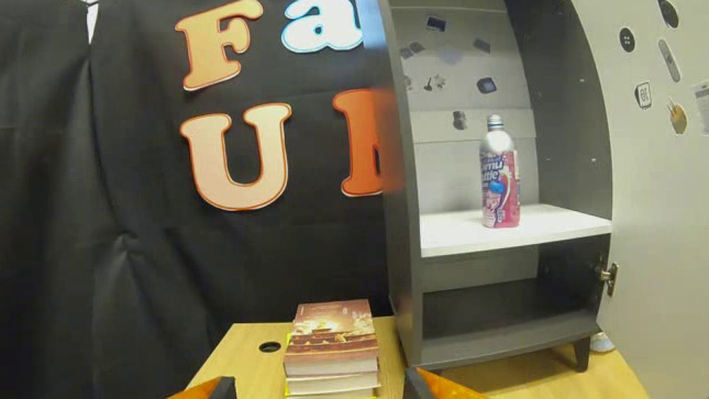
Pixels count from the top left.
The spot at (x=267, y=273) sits 96cm from the camera.
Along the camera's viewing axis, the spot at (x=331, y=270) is 95cm out.
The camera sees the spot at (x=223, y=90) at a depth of 90cm.
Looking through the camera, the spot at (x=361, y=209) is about 93cm away.
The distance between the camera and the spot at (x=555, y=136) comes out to 66cm.
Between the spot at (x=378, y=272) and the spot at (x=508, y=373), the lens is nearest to the spot at (x=508, y=373).
